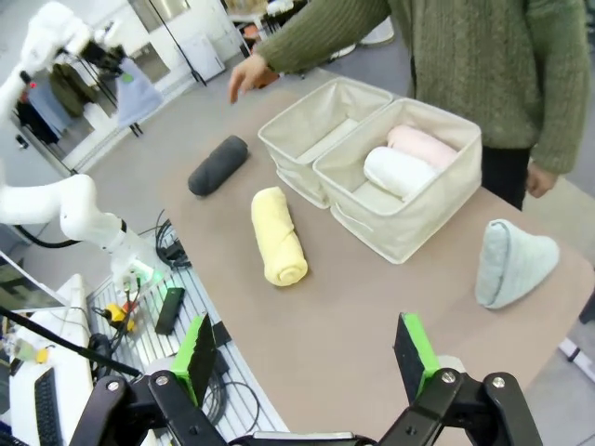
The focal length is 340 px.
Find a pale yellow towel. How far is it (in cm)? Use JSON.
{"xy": [285, 267], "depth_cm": 62.6}
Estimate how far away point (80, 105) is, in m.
3.16
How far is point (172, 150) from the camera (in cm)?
304.2
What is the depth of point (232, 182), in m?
0.95
